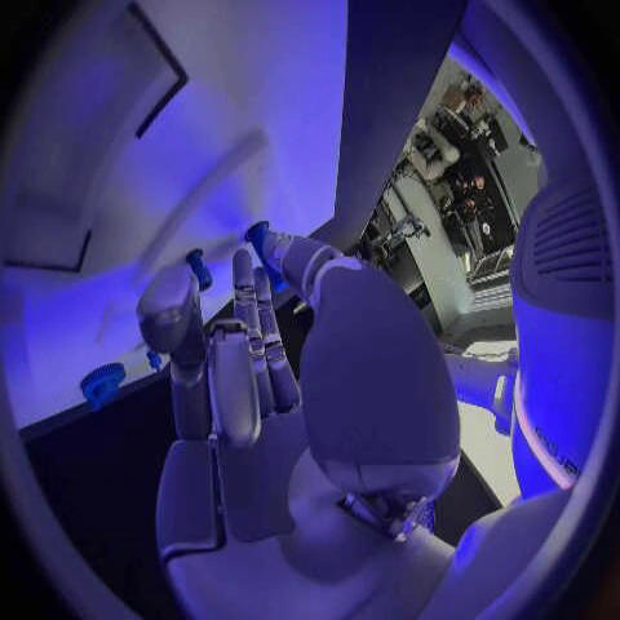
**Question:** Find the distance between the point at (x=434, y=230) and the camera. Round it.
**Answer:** 2.20 metres

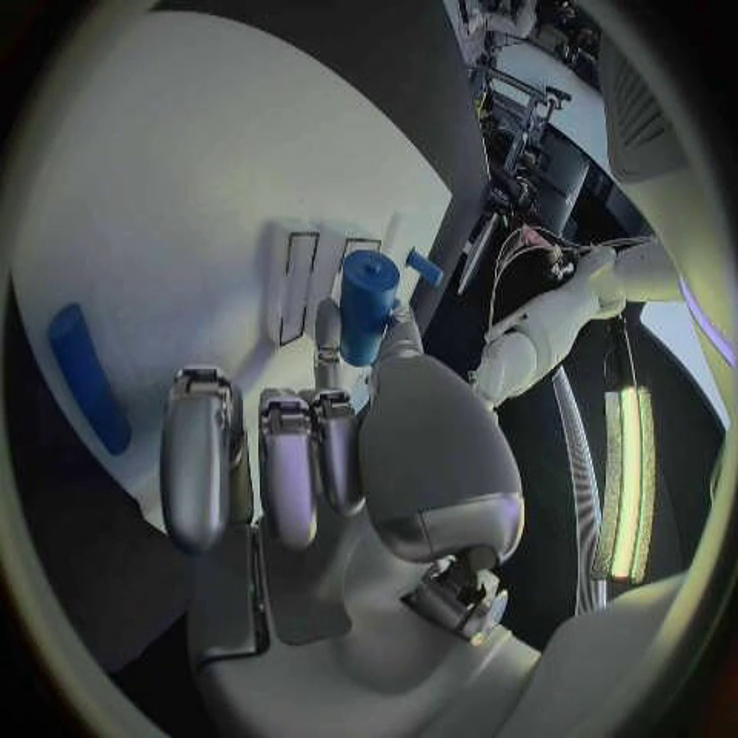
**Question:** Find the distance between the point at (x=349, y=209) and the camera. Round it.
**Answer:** 0.12 metres

